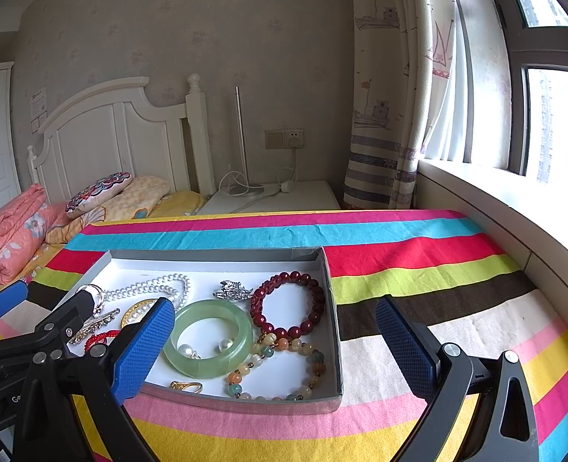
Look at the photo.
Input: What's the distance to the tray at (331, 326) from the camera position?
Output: 17.3 cm or so.
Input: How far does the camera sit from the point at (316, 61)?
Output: 86.2 cm from the camera.
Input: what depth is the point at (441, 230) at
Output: Roughly 33.9 cm from the viewpoint.
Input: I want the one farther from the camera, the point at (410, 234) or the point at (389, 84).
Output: The farther one is the point at (389, 84).
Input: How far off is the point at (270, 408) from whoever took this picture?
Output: Around 12.0 cm.
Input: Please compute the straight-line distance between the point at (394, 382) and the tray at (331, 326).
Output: I'd say 6.9 cm.
